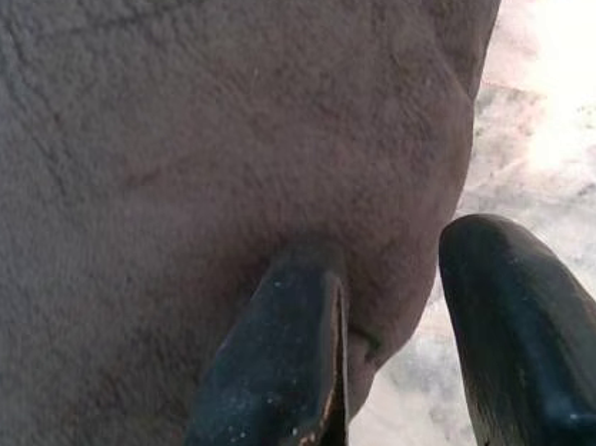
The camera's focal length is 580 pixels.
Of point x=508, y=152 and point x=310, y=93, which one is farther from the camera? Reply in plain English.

I'd go with point x=508, y=152.

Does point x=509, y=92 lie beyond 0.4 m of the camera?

yes

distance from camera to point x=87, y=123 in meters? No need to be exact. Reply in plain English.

Around 0.09 m.

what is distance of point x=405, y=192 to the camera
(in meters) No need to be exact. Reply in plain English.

That's 0.11 m.

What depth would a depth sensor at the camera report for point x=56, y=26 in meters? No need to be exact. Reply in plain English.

I'd estimate 0.09 m.

